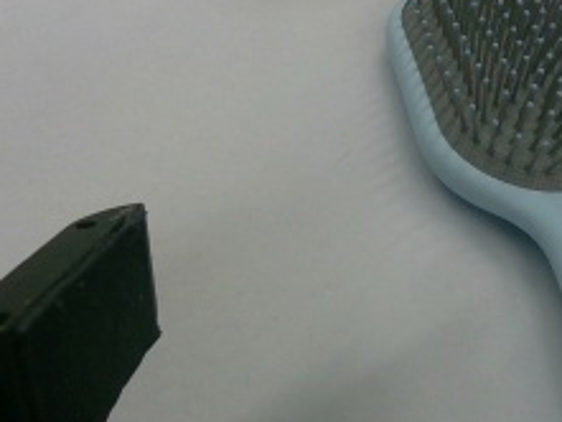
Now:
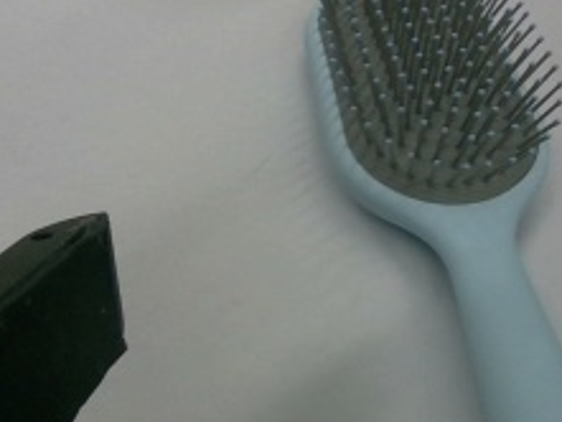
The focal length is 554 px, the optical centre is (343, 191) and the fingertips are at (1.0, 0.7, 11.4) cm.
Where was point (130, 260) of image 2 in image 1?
[220, 242]
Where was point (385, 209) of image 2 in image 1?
[480, 196]
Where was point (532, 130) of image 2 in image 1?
out of view
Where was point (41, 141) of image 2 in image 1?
[127, 125]
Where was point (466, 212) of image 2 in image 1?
out of view
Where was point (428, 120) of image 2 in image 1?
[532, 103]
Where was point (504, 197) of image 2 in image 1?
out of view
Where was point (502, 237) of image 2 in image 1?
out of view
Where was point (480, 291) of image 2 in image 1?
out of view
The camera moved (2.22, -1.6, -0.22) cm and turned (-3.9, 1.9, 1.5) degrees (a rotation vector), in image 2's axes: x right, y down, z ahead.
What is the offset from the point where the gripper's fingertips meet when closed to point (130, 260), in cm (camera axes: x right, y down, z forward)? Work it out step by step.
In image 1: (220, 242)
Lens distortion: small
With the camera's turn undone = (220, 242) rotated by (3.9, -1.9, -1.5) degrees = (202, 208)
Disparity in x = 202 - 130 = 72 px
Pixels from centre = 202 - 343 = -141 px
Depth = (focal length × move right - pixels from centre × move ahead) / disparity = (554 × 2.22 - (-141) × (-0.22)) / 72 = (1229.88 - 31.02) / 72 = 1198.86 / 72 = 16.7 cm
Right of the camera = (x - centre x) × depth / focal length = (130 - 343) × 16.7 / 554 = -6.4 cm
Down from the camera = (y - centre y) × depth / focal length = (260 - 191) × 16.7 / 554 = 2.1 cm
Offset = (right, down, depth) - fingertips = (-6.4, 2.1, 16.7) - (1.0, 0.7, 11.4) = (-7.4, 1.4, 5.3) cm
Between the fingers? no
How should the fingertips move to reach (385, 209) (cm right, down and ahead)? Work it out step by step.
In image 1: (480, 196)
Lens distortion: small
With the camera's turn undone = (480, 196) rotated by (3.9, -1.9, -1.5) degrees = (460, 155)
Disparity in x = 460 - 385 = 75 px
Pixels from centre = 460 - 343 = 117 px
Depth = (focal length × move right - pixels from centre × move ahead) / disparity = (554 × 2.22 - 117 × (-0.22)) / 75 = (1229.88 - (-25.74)) / 75 = 1255.62 / 75 = 16.7 cm
Right of the camera = (x - centre x) × depth / focal length = (385 - 343) × 16.7 / 554 = 1.3 cm
Down from the camera = (y - centre y) × depth / focal length = (209 - 191) × 16.7 / 554 = 0.5 cm
Offset = (right, down, depth) - fingertips = (1.3, 0.5, 16.7) - (1.0, 0.7, 11.4) = (0.3, -0.2, 5.3) cm
Between the fingers? no
